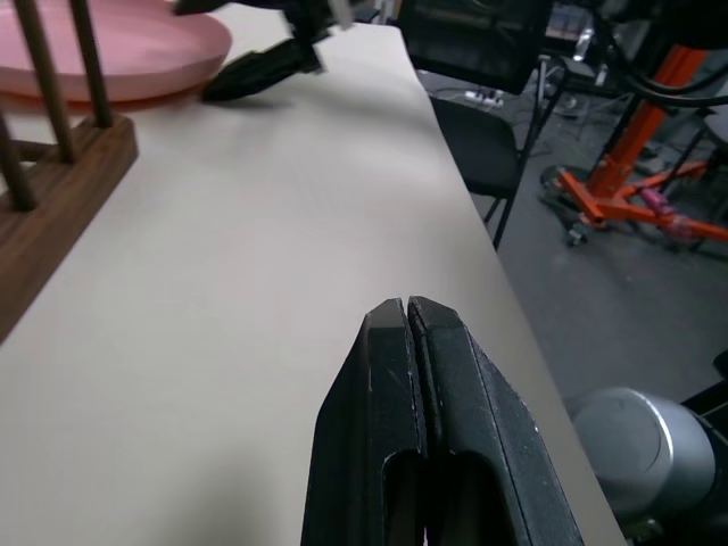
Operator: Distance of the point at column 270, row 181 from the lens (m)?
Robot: Estimated at 0.24 m.
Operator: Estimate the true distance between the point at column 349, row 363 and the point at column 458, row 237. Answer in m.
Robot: About 0.18 m.
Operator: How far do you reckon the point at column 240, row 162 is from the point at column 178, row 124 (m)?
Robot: It's about 0.05 m.
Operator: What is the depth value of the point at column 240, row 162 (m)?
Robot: About 0.25 m from the camera.
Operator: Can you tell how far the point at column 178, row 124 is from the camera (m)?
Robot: The point at column 178, row 124 sits about 0.27 m away.
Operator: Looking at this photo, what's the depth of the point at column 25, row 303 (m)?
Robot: I'd say 0.15 m.
